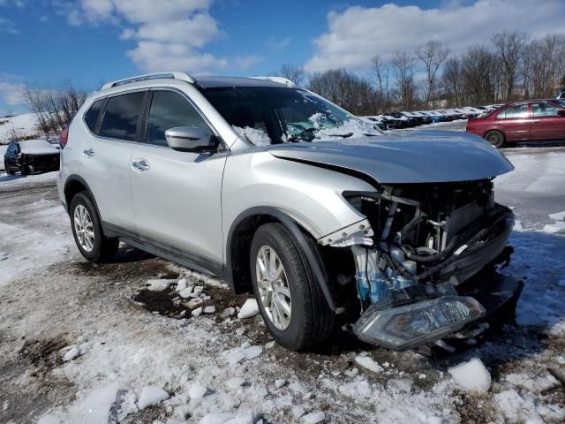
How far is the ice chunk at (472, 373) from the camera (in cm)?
233.4
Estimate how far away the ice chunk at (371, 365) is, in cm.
256.2
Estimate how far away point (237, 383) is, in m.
2.451
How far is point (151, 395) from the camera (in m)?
2.377
